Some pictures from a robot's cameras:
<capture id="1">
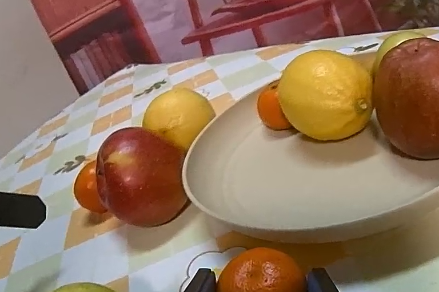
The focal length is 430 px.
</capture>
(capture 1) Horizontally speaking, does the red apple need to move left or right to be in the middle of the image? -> right
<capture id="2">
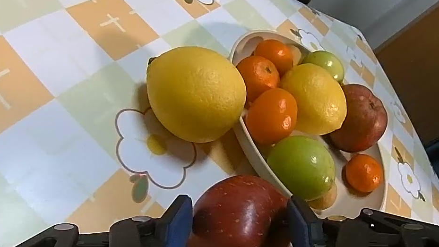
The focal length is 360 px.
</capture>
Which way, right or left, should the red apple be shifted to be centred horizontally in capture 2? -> left
